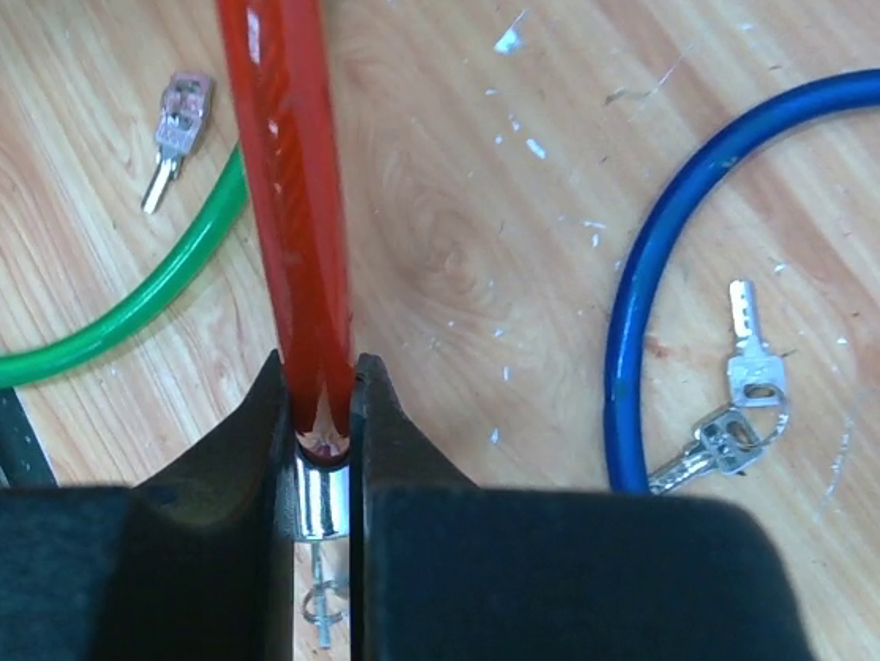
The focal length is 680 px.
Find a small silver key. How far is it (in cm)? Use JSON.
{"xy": [727, 449], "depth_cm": 21.4}
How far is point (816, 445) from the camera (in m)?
0.213
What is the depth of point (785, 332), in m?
0.218
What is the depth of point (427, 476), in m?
0.081
